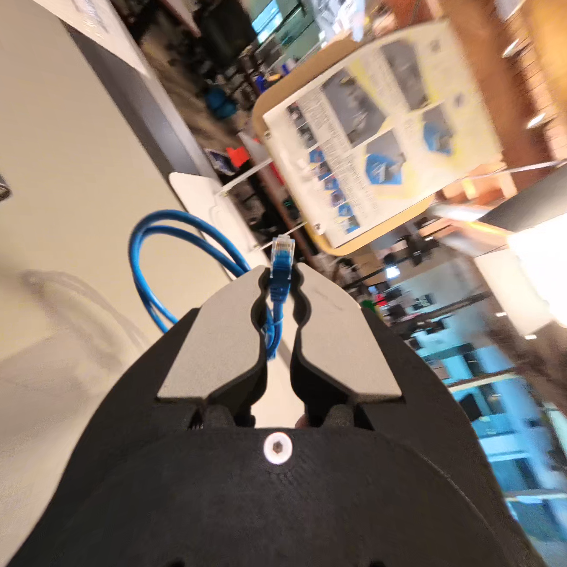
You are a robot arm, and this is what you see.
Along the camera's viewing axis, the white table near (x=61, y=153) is 0.26 m out.
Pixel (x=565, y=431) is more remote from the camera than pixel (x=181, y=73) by 1.48 m.
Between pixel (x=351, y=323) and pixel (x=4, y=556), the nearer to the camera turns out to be pixel (x=351, y=323).
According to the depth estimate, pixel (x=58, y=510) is 0.04 m from the camera.
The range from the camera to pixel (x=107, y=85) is 0.37 m.
